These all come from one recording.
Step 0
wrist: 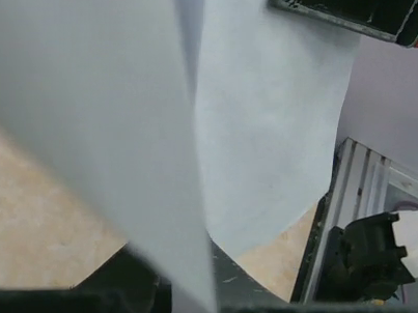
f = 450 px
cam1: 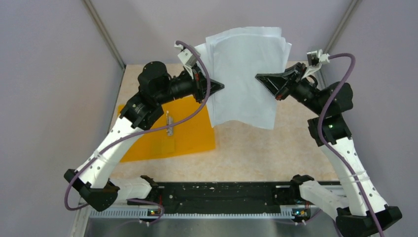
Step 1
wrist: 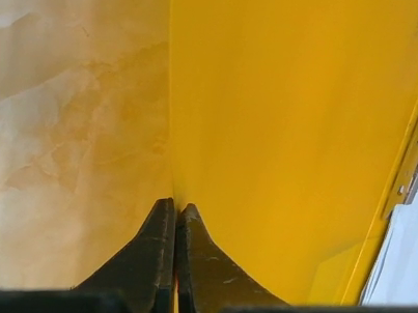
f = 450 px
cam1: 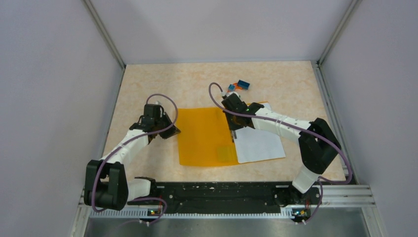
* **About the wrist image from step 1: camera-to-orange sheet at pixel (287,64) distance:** 233 mm
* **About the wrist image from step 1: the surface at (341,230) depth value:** 325 mm
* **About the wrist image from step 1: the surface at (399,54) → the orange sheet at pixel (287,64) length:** 95 mm
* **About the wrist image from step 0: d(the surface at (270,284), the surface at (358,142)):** 370 mm
